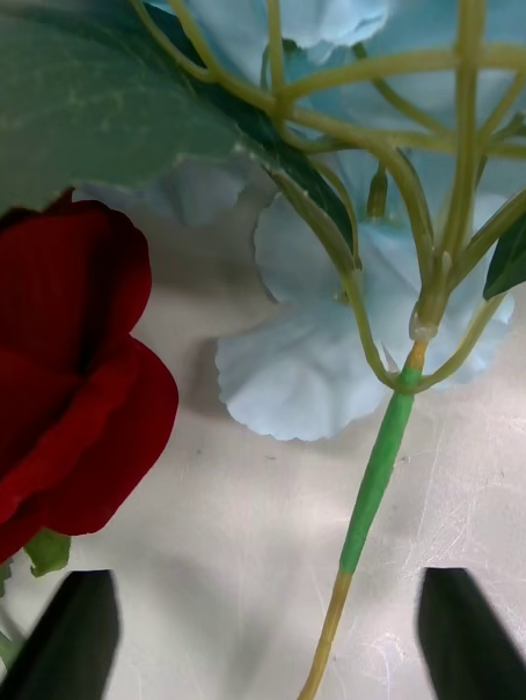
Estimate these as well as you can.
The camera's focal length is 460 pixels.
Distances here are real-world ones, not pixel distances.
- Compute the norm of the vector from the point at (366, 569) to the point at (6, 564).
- Best guess: 10.7 cm.
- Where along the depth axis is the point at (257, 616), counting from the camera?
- Around 12.6 cm.
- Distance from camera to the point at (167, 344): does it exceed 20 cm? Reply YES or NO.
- NO
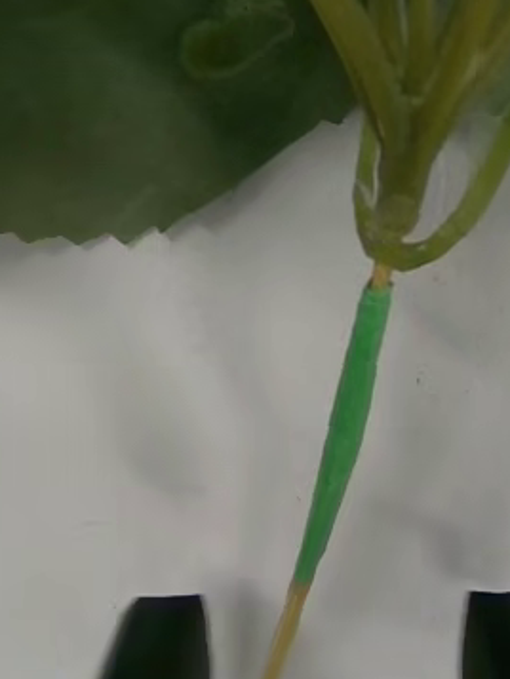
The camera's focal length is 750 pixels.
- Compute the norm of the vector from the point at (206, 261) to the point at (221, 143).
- Best guess: 1.7 cm.
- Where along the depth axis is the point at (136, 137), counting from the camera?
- Around 9.9 cm.
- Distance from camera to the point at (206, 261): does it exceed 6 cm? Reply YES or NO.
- YES
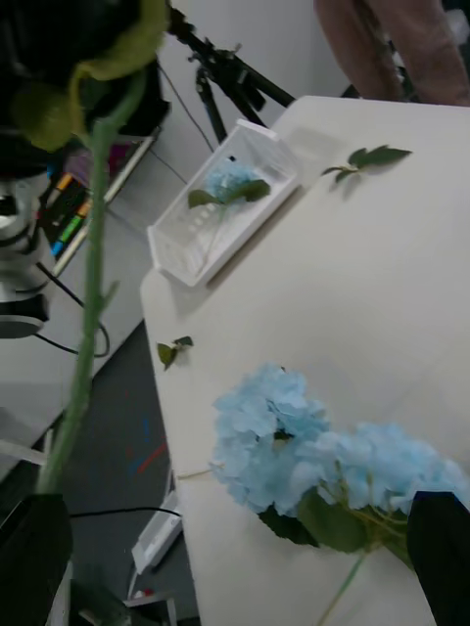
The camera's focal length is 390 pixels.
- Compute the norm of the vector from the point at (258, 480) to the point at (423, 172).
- Best guess: 49.5 cm.
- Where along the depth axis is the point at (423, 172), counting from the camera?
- Around 57.0 cm.
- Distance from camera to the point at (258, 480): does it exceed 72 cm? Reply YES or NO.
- NO
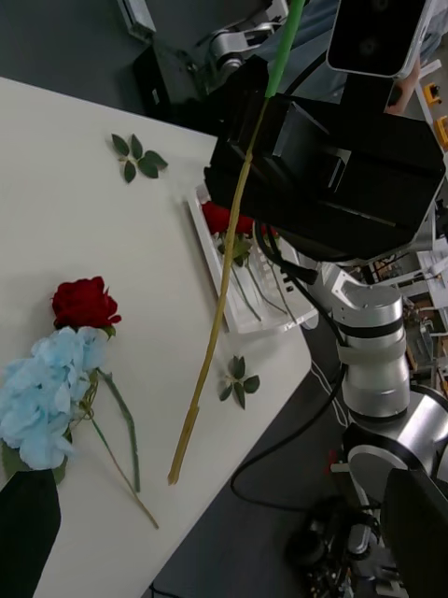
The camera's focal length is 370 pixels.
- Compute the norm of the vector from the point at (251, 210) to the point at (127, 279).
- Best guess: 42.9 cm.
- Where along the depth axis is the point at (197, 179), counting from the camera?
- Around 88.2 cm.
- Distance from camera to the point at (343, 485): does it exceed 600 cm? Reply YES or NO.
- NO
